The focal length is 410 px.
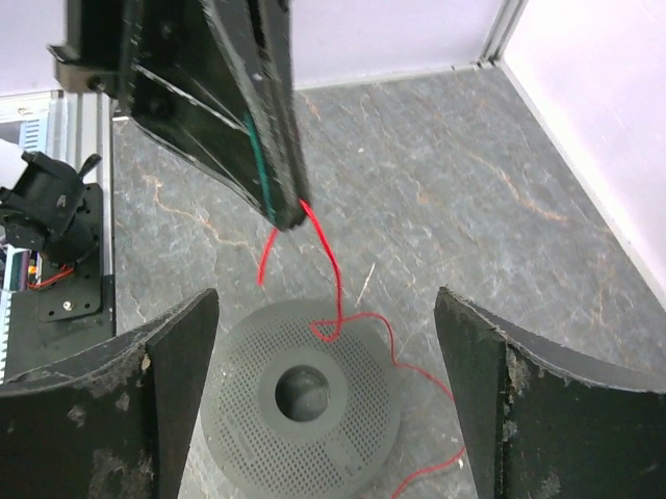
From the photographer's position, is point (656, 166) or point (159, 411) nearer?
point (159, 411)

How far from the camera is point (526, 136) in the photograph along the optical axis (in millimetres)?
688

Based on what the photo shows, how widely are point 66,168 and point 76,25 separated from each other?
0.355m

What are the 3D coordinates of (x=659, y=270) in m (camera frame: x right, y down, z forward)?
(0.466, 0.029, 0.571)

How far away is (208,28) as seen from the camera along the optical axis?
141 mm

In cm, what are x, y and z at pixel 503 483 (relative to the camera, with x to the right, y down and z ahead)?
(4.1, 5.5, 9.5)

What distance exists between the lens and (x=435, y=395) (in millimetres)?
475

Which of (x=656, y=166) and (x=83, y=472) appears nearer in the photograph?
(x=83, y=472)

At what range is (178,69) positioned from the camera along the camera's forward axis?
156mm

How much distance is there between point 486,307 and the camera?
0.533 meters

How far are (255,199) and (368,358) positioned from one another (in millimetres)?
308

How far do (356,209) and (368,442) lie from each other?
0.319 metres

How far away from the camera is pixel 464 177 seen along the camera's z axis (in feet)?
2.086

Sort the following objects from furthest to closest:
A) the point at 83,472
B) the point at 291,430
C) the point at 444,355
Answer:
the point at 291,430
the point at 444,355
the point at 83,472

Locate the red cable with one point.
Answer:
[336,272]

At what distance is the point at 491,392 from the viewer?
0.329 ft

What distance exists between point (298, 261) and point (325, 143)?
0.214 m

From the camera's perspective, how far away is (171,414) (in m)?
0.106

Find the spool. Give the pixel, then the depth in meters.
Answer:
(302, 400), 0.462 meters
